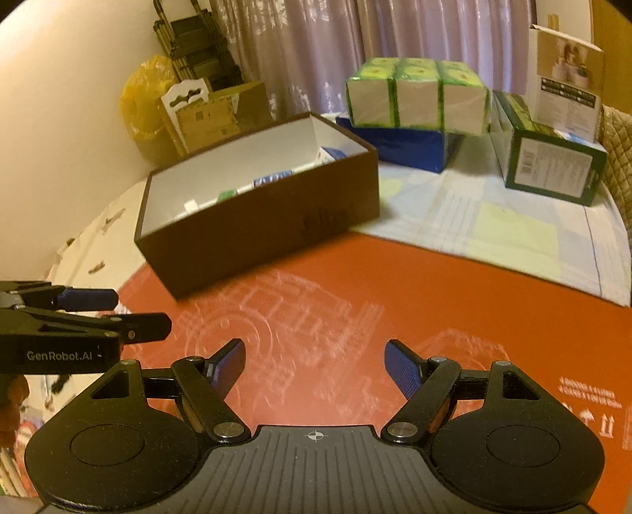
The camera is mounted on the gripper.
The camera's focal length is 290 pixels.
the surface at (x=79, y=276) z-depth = 98 centimeters.
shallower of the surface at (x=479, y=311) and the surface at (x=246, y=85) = The surface at (x=479, y=311).
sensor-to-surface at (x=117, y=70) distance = 106 centimeters.
